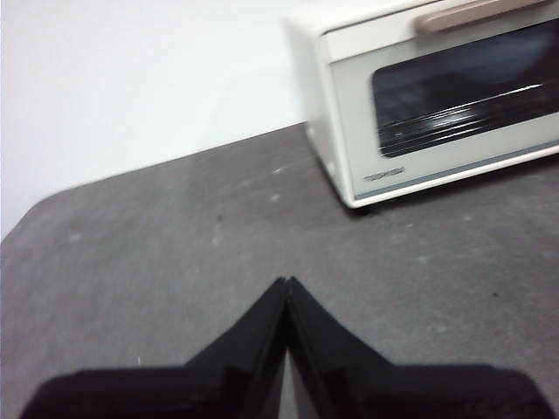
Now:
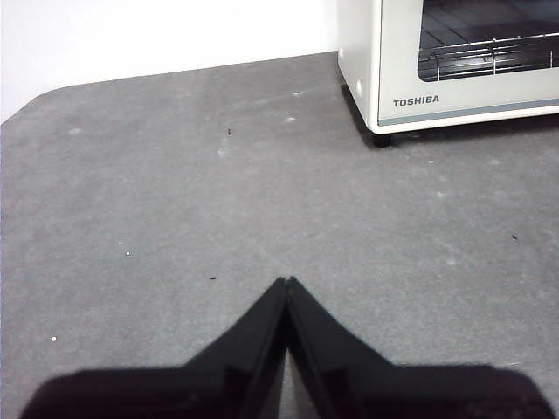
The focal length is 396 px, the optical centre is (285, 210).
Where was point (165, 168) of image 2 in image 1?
[164, 265]
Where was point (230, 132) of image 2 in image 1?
[220, 218]
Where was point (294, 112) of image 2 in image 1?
[277, 189]
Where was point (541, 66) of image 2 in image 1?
[492, 127]
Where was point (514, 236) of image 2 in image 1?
[495, 294]
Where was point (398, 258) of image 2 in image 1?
[393, 331]
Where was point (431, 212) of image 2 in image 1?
[417, 278]
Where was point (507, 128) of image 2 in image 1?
[474, 182]
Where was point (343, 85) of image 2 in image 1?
[318, 158]
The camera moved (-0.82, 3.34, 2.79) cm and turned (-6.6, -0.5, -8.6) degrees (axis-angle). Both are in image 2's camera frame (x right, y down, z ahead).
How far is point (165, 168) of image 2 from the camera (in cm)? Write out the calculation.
In image 1: (164, 265)
Lens distortion: small
Corrected for the turn = (164, 265) rotated by (6.6, 0.5, 8.6) degrees = (165, 201)
Disparity in y = 201 - 168 = 33 px
Pixels from centre = 201 - 210 = -9 px
Depth = (focal length * move down - pixels from centre * move ahead) / disparity = (396 * 3.34 - (-9) * 2.79) / 33 = (1322.64 - (-25.11)) / 33 = 1347.75 / 33 = 40.8 cm
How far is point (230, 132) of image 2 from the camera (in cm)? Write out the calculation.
In image 1: (220, 218)
Lens distortion: small
Corrected for the turn = (220, 218) rotated by (6.6, 0.5, 8.6) degrees = (226, 163)
Disparity in y = 163 - 132 = 31 px
Pixels from centre = 163 - 210 = -47 px
Depth = (focal length * move down - pixels from centre * move ahead) / disparity = (396 * 3.34 - (-47) * 2.79) / 31 = (1322.64 - (-131.13)) / 31 = 1453.77 / 31 = 46.9 cm
